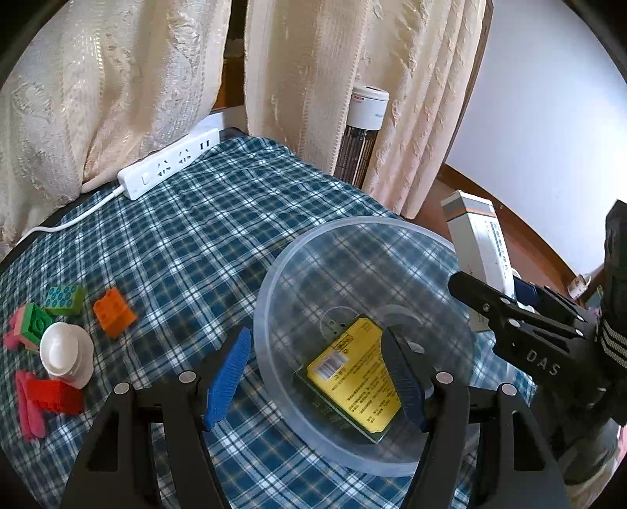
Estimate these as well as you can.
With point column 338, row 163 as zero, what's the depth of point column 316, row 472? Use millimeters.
-443

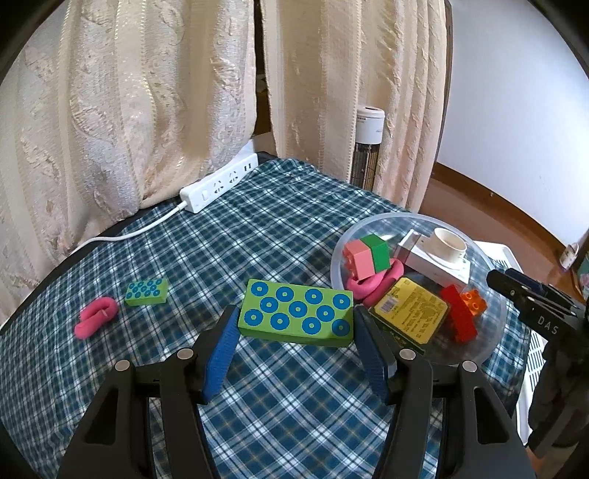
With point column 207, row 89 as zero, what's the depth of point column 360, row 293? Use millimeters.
-52

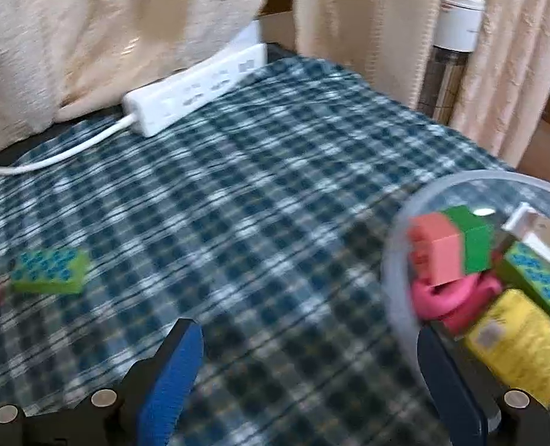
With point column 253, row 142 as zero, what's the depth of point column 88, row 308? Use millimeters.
-117

